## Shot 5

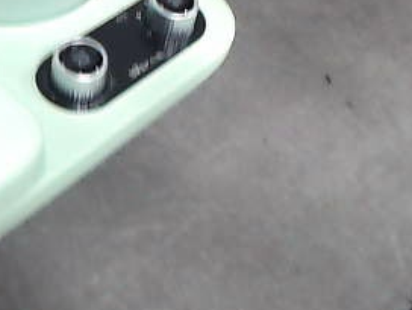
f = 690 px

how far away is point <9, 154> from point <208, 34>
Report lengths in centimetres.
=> 17.4 centimetres
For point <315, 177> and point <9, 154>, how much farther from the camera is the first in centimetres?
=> 14.8 centimetres
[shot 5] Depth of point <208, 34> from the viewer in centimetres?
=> 45.6 centimetres
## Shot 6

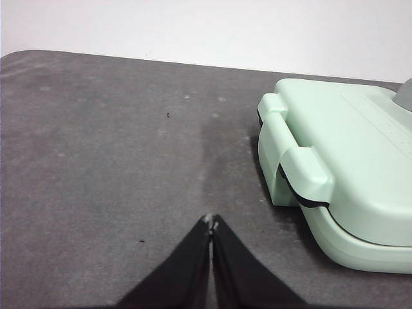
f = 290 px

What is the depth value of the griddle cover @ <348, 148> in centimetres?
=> 24.8 centimetres
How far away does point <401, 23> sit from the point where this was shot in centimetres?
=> 67.1 centimetres
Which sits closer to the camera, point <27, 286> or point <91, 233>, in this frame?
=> point <27, 286>
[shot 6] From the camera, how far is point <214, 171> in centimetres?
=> 34.6 centimetres
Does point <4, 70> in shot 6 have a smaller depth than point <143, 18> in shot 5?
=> no
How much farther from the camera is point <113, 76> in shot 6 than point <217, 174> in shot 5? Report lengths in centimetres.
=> 10.4 centimetres
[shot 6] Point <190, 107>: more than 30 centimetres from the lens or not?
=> yes
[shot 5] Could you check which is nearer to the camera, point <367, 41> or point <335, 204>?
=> point <335, 204>
